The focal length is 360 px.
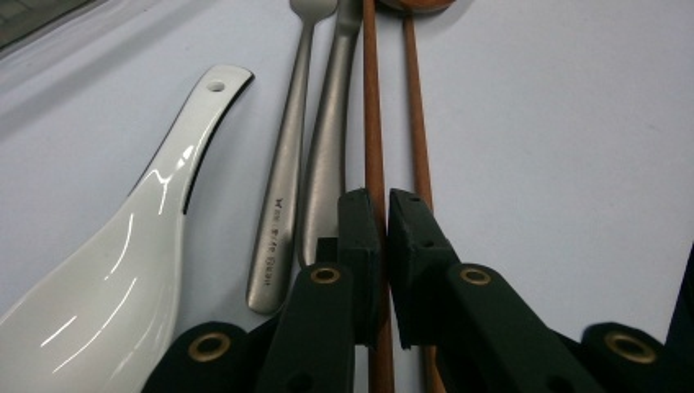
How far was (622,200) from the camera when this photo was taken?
0.495ft

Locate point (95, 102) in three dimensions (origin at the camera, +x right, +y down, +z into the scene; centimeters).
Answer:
(-9.6, -3.6, 13.5)

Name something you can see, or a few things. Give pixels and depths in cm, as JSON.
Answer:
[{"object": "white ceramic soup spoon", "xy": [123, 271], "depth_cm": 10.3}, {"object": "steel knife", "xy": [326, 164], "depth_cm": 13.3}, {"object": "steel fork", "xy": [282, 189], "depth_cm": 12.6}]

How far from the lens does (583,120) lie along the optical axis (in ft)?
0.546

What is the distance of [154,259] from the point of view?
104mm

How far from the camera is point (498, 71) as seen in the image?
0.562 ft

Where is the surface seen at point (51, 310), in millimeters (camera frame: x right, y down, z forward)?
(-81, 31, 96)

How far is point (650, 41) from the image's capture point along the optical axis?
0.196 metres

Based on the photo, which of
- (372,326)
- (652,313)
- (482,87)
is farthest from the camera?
(482,87)

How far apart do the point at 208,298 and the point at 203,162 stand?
0.049 metres

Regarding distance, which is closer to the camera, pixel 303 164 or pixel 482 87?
pixel 303 164

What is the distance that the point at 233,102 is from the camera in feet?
0.438

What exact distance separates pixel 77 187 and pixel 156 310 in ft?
0.183

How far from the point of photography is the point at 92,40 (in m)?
0.146

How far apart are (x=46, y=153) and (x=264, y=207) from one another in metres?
0.080

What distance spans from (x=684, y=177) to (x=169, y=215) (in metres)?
0.215

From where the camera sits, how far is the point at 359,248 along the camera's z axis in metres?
0.077

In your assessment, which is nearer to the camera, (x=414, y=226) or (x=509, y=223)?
(x=414, y=226)
